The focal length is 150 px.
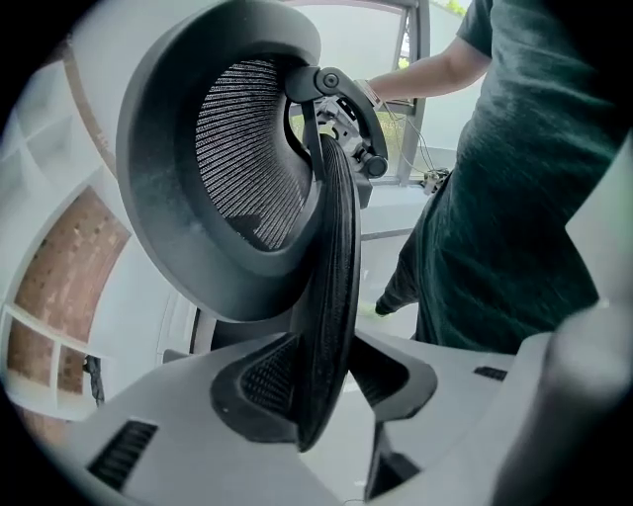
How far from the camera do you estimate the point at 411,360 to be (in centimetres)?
5.8

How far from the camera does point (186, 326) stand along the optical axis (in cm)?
40.9

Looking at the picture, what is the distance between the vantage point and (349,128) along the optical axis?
0.272 m

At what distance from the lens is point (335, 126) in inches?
10.86

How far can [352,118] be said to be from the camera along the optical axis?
0.246 meters

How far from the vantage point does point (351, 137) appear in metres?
0.291
